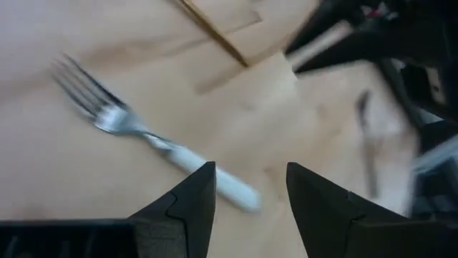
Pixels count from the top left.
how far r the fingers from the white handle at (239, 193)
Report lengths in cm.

9.2 cm.

